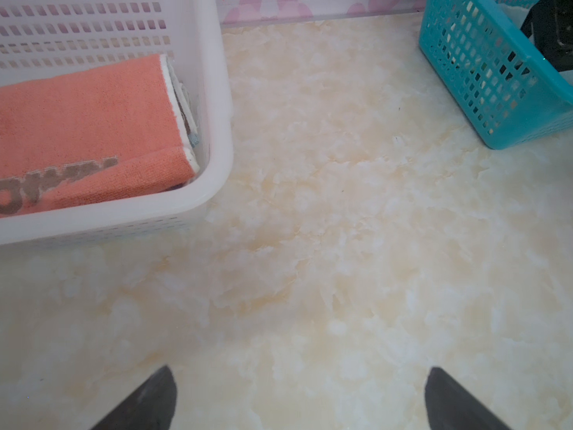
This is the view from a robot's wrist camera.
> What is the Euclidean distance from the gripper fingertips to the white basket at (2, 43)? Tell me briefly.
The fingertips are 39.3 cm from the white basket at (2, 43).
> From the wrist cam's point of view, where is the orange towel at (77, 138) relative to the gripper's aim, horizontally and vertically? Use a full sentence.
Move 17.9 cm to the left and 5.6 cm up to align with the orange towel at (77, 138).
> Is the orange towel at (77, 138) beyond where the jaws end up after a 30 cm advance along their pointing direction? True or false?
False.
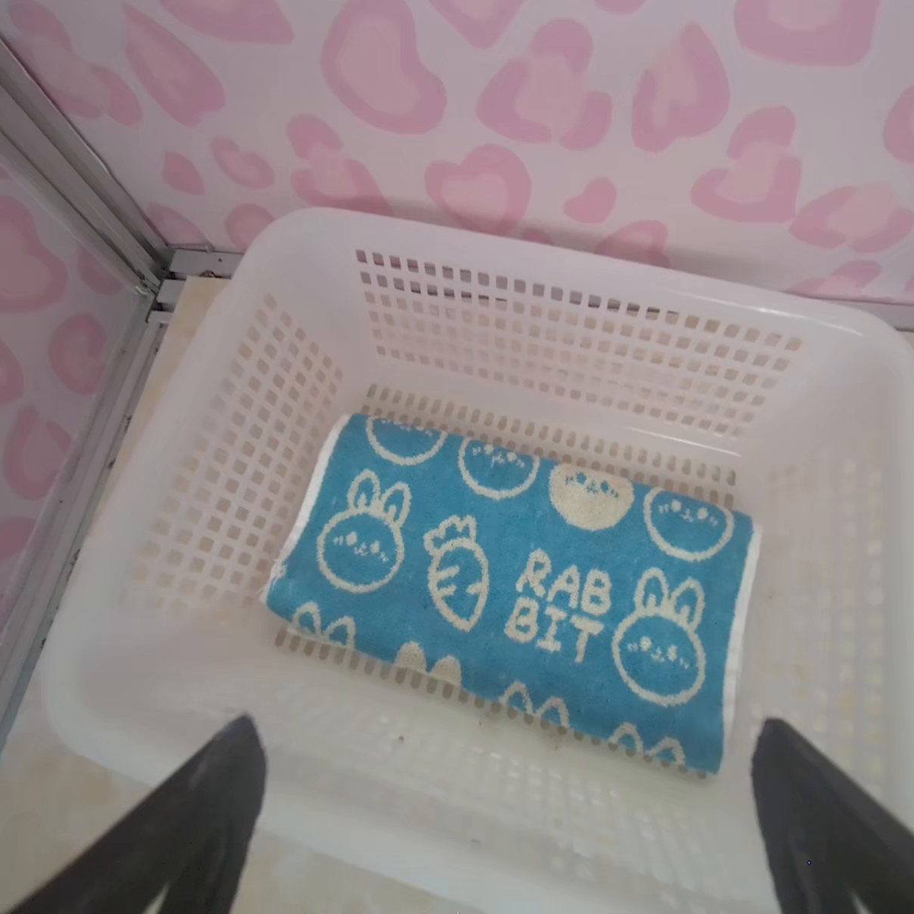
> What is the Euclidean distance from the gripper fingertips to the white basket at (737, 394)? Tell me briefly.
The fingertips are 26.2 cm from the white basket at (737, 394).
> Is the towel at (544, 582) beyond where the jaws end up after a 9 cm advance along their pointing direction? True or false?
True.
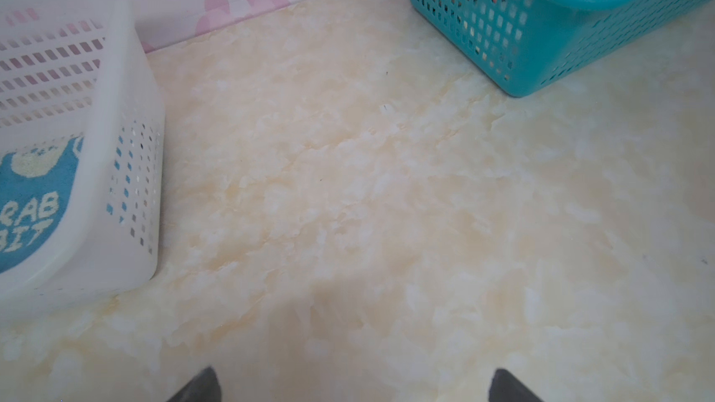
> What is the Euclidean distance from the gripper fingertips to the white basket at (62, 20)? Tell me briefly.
The fingertips are 35.9 cm from the white basket at (62, 20).
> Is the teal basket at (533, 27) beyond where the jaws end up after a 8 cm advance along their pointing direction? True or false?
True.
